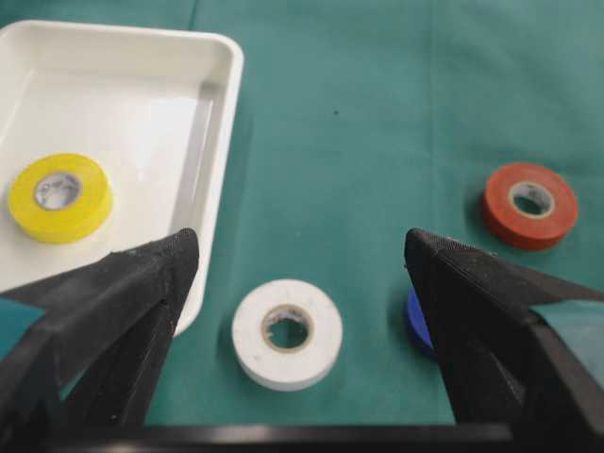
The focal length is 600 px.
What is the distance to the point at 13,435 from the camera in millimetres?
86

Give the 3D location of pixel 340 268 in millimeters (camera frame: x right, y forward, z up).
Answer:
(37, 462, -36)

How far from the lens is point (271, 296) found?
428mm

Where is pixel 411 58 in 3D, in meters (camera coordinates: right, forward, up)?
(0.117, 0.590, 0.160)

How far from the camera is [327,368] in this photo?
1.326 feet

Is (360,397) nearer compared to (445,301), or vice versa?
(445,301)

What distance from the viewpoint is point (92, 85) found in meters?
0.554

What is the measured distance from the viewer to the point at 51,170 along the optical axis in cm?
47.4

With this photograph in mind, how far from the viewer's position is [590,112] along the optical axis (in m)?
0.562

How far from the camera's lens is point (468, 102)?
0.562 meters

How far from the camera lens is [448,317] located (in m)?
0.137

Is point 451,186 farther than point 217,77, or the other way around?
point 217,77

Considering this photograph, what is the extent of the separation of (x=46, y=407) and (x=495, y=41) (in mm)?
610

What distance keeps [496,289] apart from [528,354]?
0.065ft

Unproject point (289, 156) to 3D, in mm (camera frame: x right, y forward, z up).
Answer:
(-3, 519, 57)

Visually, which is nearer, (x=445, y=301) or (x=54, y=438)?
(x=54, y=438)

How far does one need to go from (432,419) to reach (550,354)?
1.116 ft

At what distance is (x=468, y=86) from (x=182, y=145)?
10.88 inches

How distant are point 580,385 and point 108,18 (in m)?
0.609

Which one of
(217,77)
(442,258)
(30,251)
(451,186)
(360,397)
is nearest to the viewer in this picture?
(442,258)

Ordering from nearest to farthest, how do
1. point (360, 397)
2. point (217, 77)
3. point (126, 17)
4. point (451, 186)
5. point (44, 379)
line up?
point (44, 379) < point (360, 397) < point (451, 186) < point (217, 77) < point (126, 17)

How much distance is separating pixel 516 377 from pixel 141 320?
8.5 centimetres

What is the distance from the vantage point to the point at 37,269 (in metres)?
0.451
